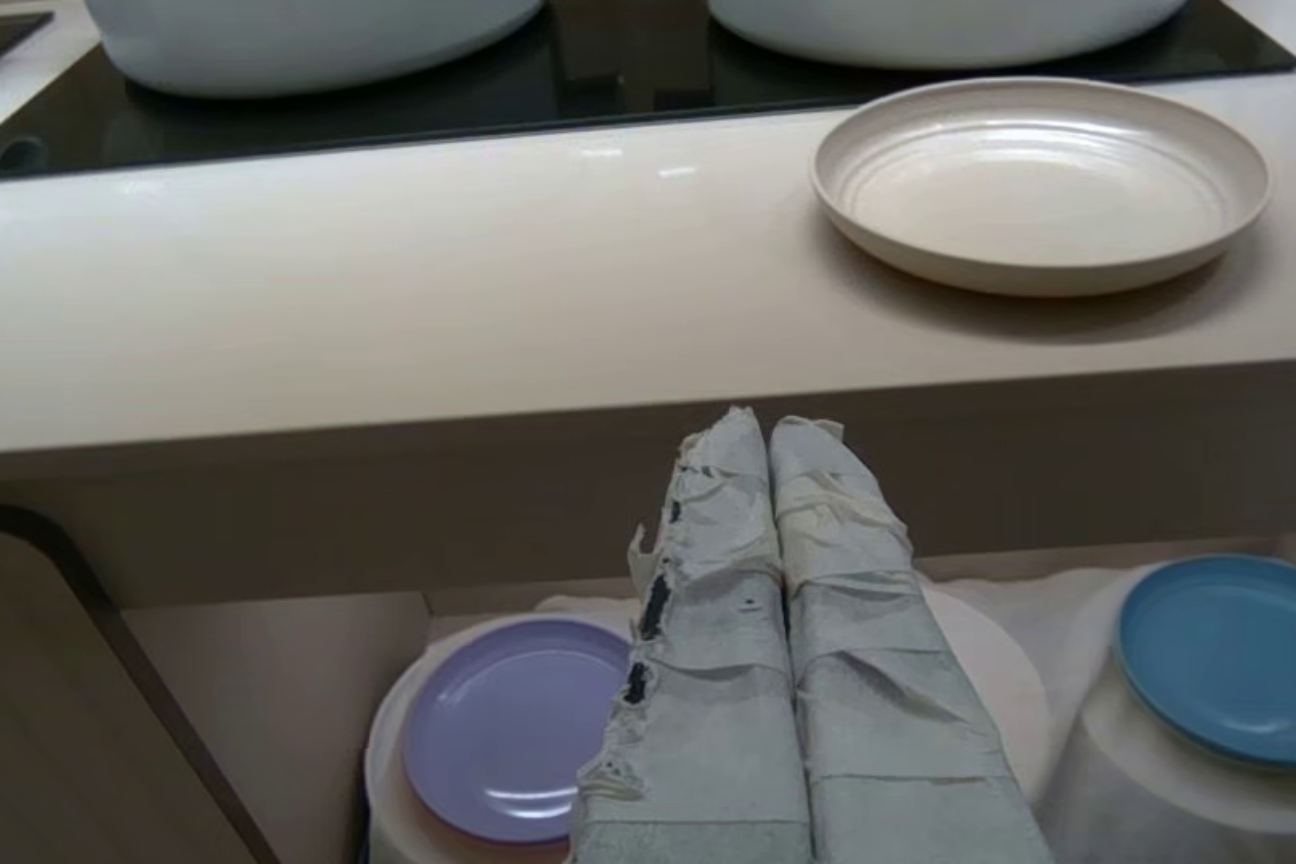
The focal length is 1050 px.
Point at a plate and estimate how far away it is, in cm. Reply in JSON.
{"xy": [1017, 185], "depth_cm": 51.6}
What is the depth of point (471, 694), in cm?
82.5
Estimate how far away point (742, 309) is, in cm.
45.2
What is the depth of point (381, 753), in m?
0.788
